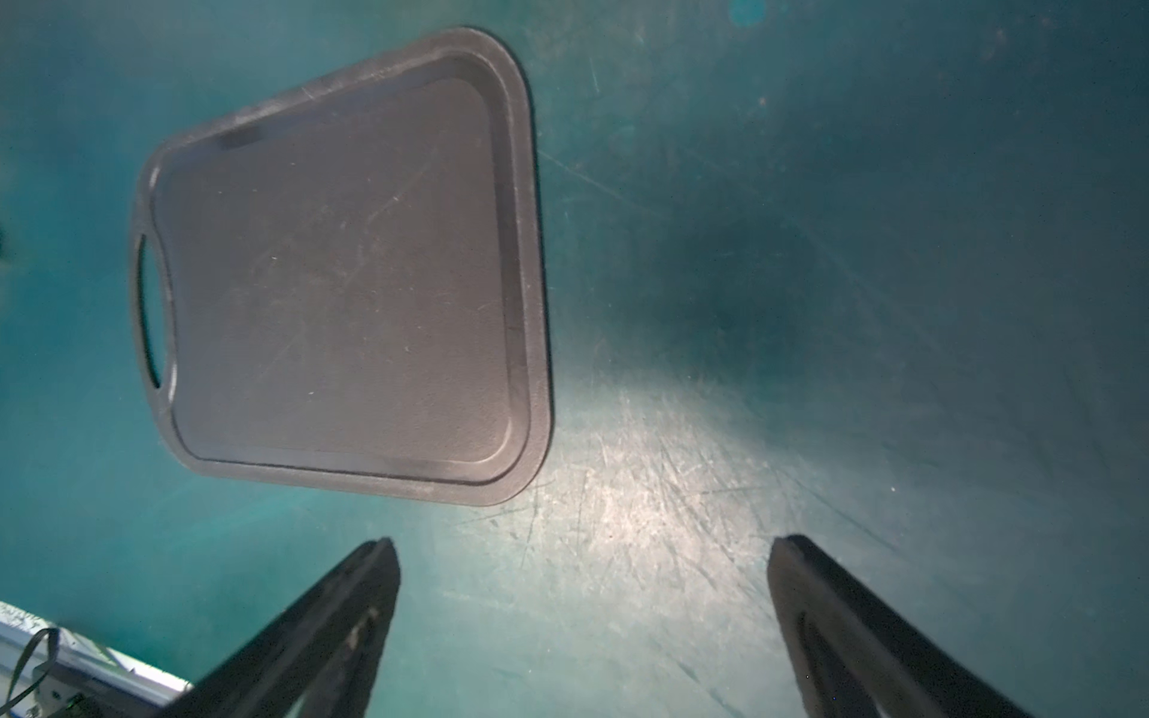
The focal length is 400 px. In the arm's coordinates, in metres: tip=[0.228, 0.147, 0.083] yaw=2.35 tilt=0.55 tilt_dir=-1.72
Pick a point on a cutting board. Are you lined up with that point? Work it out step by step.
Cutting board: at (341, 268)
Where the gripper would land: (650, 473)
Gap right in the image ≈ -0.168 m
Gap up in the image ≈ 0.086 m
Image right, in the arm's axes = (cos(yaw), sin(yaw)) = (cos(2.35), sin(2.35)) = (-0.703, 0.711)
Image up, in the arm's axes = (-sin(yaw), cos(yaw)) = (-0.711, -0.703)
Move = gap right * image right + gap up * image up = -0.168 * (-0.703, 0.711) + 0.086 * (-0.711, -0.703) = (0.057, -0.180) m
New position = tip + move = (0.228, 0.147) + (0.057, -0.180) = (0.285, -0.033) m
Length of the move = sqrt(0.057^2 + (-0.180)^2) = 0.189 m
Lined up (within 0.02 m)? 0.189 >= 0.02, so no
